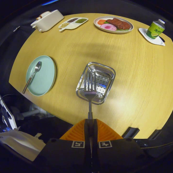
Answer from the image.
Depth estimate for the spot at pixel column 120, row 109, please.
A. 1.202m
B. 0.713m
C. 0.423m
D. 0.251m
D
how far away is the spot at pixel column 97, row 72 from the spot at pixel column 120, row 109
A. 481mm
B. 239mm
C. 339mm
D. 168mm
D
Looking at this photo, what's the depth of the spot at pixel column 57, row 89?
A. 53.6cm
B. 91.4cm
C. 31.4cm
C
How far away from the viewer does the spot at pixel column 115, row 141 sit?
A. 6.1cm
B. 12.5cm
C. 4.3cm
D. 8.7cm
A
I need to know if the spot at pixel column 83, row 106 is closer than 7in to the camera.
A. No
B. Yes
A
